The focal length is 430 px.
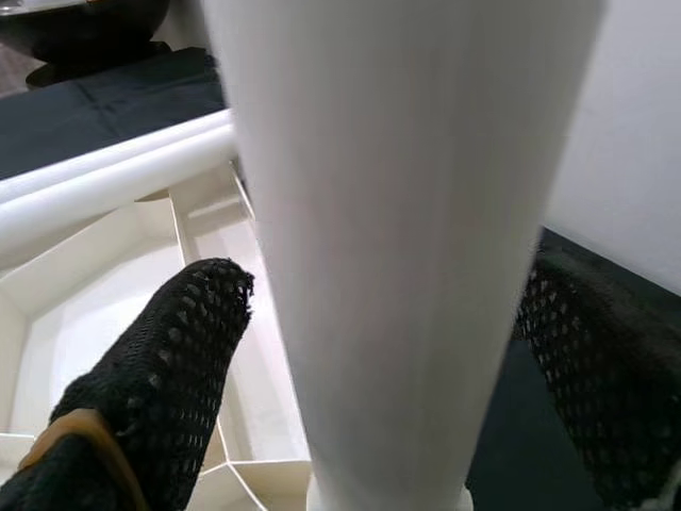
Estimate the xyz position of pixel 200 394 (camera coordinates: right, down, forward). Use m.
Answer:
(-0.023, 0.023, 0.071)

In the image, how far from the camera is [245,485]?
13.8cm

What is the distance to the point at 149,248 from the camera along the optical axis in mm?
262

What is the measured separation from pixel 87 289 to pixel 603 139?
32.1 centimetres

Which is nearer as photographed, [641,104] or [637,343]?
[637,343]

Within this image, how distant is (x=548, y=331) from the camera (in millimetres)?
79

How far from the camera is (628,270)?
0.806ft

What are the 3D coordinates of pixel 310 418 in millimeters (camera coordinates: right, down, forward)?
(-5, 28, 73)

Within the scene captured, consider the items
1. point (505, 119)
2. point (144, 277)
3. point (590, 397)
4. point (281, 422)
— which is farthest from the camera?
point (144, 277)

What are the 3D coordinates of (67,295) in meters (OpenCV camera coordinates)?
(-0.150, 0.023, 0.235)

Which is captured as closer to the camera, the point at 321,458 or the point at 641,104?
the point at 321,458

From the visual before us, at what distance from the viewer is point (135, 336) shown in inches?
2.53

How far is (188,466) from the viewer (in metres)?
0.066

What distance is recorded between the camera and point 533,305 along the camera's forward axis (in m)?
0.083

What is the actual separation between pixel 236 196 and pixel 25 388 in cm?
16.2

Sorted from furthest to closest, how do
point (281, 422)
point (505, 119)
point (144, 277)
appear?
point (144, 277) → point (281, 422) → point (505, 119)

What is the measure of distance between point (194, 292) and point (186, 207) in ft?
0.700

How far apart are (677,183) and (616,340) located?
0.243 m

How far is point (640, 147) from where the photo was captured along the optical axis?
0.836 feet

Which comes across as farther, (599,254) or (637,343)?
(599,254)

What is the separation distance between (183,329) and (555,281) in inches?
2.55

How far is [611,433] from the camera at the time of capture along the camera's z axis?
0.211 ft

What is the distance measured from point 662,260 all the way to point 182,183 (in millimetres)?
301
